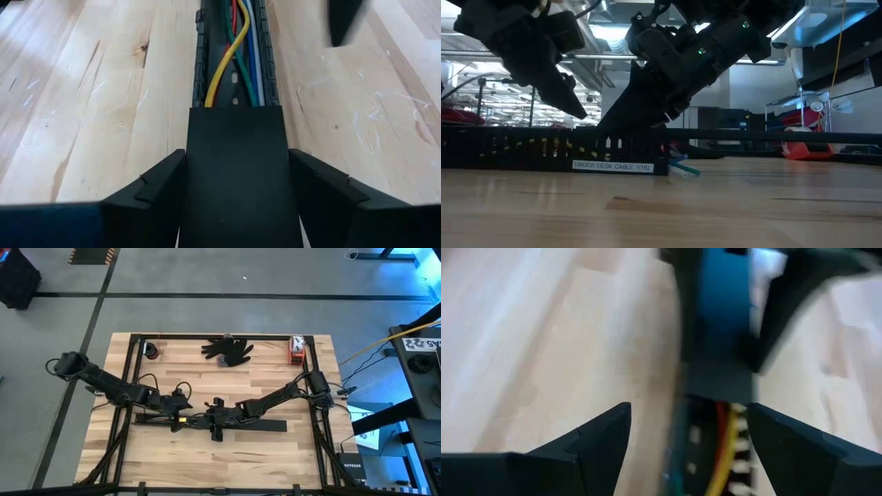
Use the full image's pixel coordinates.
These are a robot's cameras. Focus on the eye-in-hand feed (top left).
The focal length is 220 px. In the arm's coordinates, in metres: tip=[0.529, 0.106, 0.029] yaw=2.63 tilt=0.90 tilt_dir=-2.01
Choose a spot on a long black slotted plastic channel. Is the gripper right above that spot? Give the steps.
Long black slotted plastic channel: at (200, 62)
Spot straight below the gripper: (241, 161)
Error right in the image ≈ -0.023 m
Error up in the image ≈ 0.065 m
Image right, in the arm's axes = (cos(yaw), sin(yaw)) = (cos(2.63), sin(2.63)) = (-0.872, 0.490)
Image up, in the arm's axes = (-sin(yaw), cos(yaw)) = (-0.490, -0.872)
Move = error right × image right + error up × image up = -0.023 × (-0.872, 0.490) + 0.065 × (-0.490, -0.872) = (-0.012, -0.068) m
Target = tip + move = (0.529, 0.106) + (-0.012, -0.068) = (0.517, 0.038) m
Length of the move = √((-0.012)² + (-0.068)²) = 0.069 m
Lined up (within 0.02 m)? 0.069 ≥ 0.02, so no
